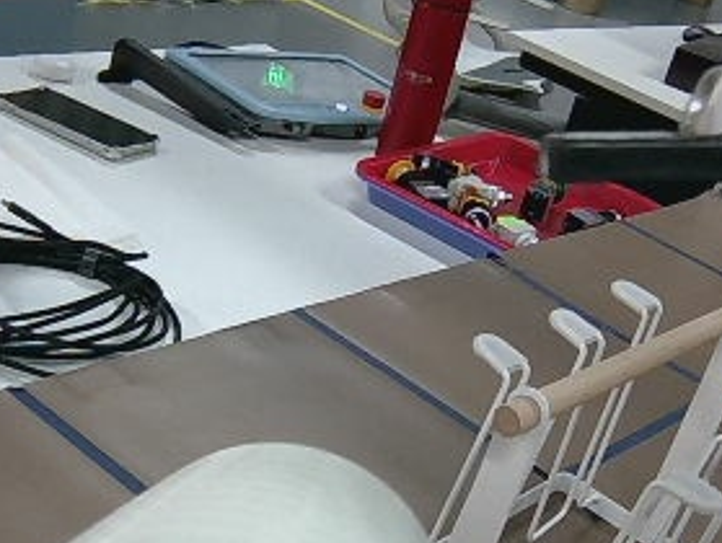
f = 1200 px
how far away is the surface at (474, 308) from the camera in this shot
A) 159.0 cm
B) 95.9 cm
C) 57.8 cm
B
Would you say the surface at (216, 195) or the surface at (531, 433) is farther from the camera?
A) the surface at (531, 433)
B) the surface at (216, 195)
B
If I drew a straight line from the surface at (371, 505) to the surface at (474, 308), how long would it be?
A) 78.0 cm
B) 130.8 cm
A
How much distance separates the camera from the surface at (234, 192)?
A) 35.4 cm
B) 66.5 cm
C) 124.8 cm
C
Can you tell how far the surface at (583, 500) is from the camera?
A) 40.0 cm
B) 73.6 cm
B
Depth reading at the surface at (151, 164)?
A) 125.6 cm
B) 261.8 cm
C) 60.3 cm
A
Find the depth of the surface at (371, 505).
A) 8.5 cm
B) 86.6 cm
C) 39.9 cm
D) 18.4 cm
D
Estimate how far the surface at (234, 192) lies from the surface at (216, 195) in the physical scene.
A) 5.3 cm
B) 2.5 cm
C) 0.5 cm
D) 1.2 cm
B
